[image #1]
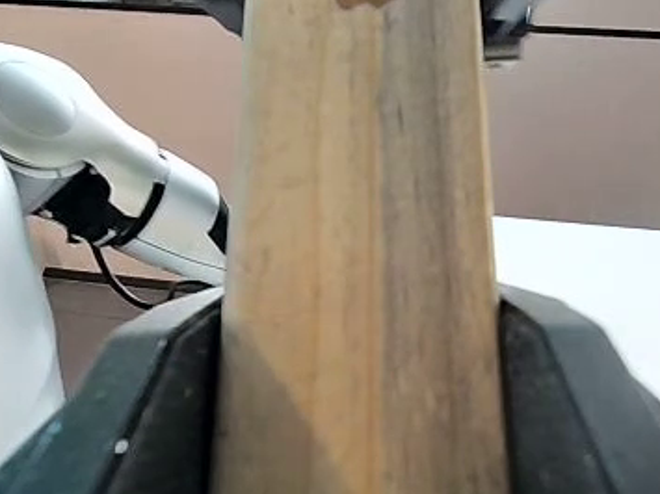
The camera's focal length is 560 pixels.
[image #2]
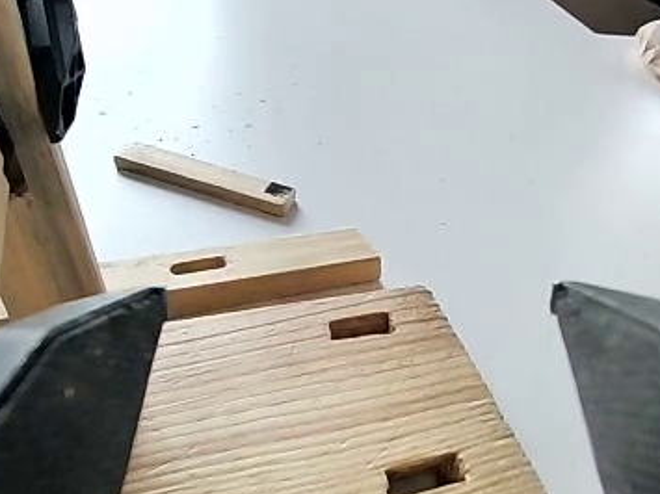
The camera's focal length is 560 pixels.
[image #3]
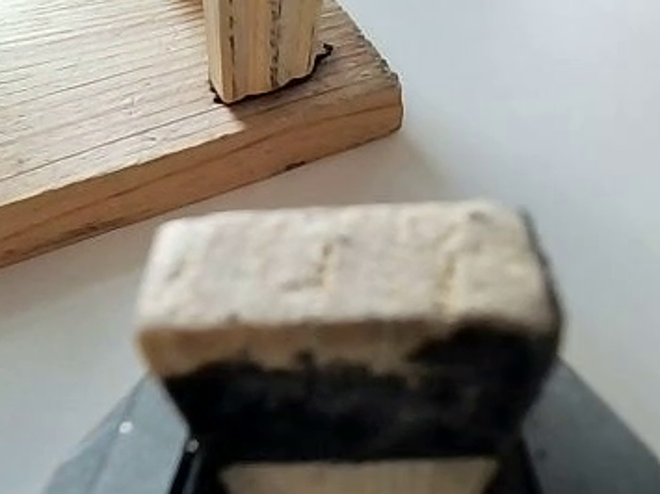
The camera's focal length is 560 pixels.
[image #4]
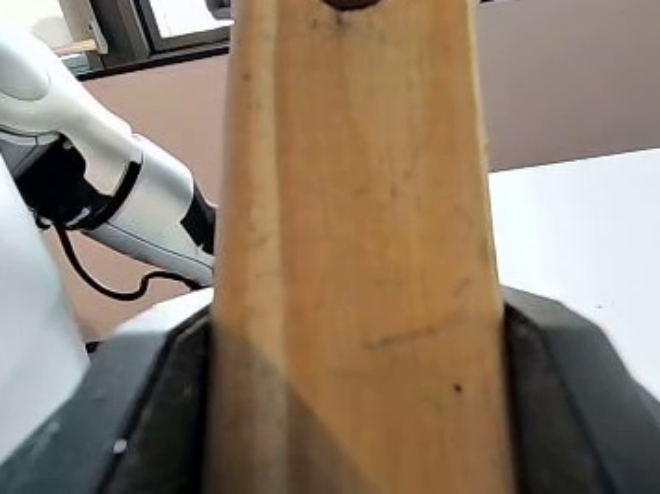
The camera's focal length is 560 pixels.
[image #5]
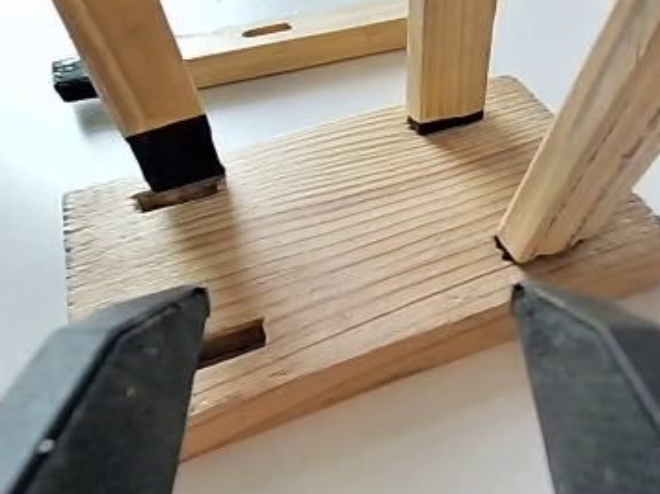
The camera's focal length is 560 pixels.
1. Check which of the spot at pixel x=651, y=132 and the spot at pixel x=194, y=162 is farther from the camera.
spot at pixel x=194, y=162
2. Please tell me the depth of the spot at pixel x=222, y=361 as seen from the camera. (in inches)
7.7
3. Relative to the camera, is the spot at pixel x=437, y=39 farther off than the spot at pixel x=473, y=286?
yes
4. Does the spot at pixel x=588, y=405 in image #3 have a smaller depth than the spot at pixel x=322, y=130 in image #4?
yes
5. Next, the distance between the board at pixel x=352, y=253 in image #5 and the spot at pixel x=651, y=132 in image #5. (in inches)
4.4
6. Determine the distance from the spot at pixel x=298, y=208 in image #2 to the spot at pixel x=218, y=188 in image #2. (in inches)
2.2
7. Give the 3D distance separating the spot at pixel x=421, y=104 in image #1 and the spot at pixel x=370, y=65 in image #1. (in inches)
0.4
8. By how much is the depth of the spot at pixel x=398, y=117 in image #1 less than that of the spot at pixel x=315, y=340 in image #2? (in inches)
7.2
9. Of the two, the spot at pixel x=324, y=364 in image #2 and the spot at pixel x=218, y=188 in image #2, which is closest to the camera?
spot at pixel x=324, y=364 in image #2
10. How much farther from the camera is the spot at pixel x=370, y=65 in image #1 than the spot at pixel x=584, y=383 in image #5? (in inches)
0.9
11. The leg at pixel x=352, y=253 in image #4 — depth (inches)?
3.3
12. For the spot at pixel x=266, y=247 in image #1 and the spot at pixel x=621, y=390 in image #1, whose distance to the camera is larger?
spot at pixel x=266, y=247 in image #1
